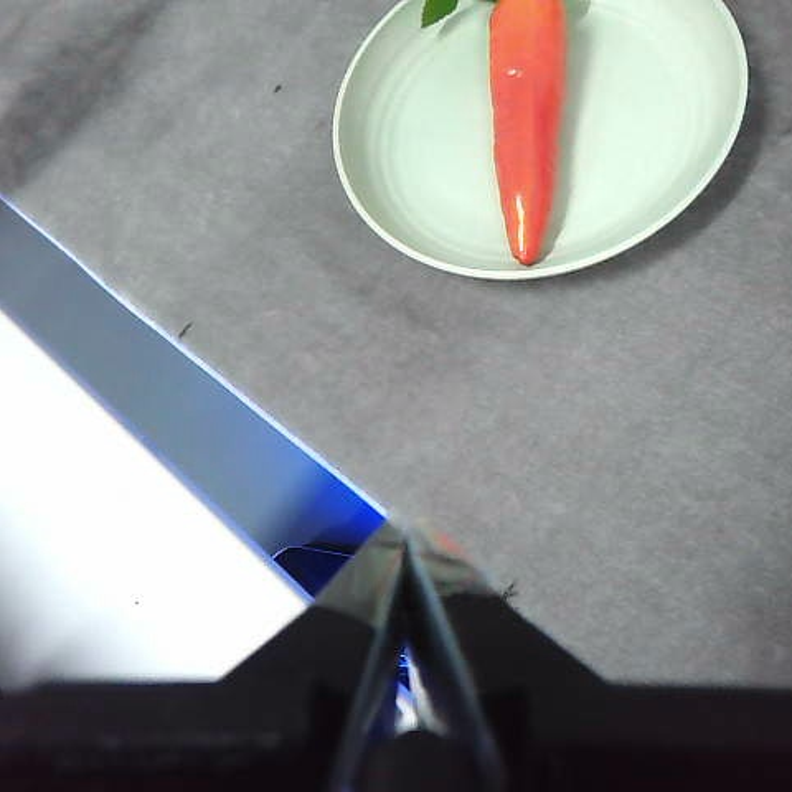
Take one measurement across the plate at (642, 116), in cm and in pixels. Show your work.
True span ≈ 19.2 cm
Edges: (332, 140), (735, 140)
Apparent span = 735 - 332 = 403 px
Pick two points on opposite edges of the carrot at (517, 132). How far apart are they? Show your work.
True span ≈ 3.1 cm
Edges: (492, 132), (558, 132)
Apparent span = 558 - 492 = 66 px
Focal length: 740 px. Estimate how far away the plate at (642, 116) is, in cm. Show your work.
Depth = focal length · true span / apparent span = 740 · 19.2 / 403 = 35.3 cm
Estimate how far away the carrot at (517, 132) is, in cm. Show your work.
Depth = focal length · true span / apparent span = 740 · 3.1 / 66 = 34.8 cm
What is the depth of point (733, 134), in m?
0.327
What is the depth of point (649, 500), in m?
0.310
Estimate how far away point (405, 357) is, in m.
0.362
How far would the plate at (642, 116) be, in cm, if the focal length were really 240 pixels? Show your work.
Depth = focal length · true span / apparent span = 240 · 19.2 / 403 = 11.4 cm
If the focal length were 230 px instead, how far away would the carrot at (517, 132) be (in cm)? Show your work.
Depth = focal length · true span / apparent span = 230 · 3.1 / 66 = 10.8 cm
